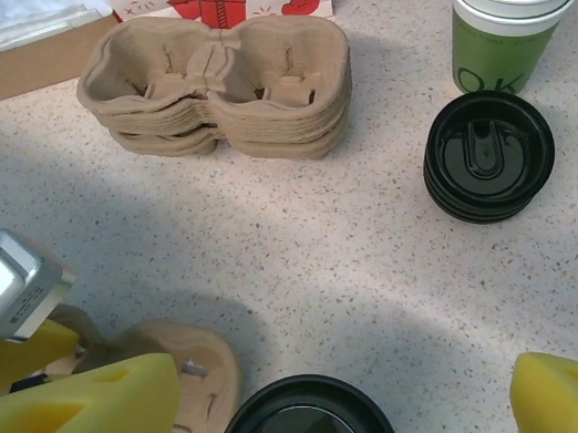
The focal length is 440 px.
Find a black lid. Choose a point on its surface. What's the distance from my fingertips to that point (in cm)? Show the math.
Where the fingertips would meet: pixel (343, 374), depth ≈ 9.3 cm
Black lid: pixel (308, 431), depth ≈ 19.4 cm
Forward = object depth − fingertip depth = 19.4 − 9.3 = 10.1 cm
Right of the fingertips ≈ -1.4 cm
Down from the fingertips ≈ 6.3 cm
Distance = √(forward² + right² + down²) = √(10.1² + (-1.4)² + 6.3²) = 12.0 cm
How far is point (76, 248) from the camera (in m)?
0.389
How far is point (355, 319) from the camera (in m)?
0.330
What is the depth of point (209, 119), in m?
0.346
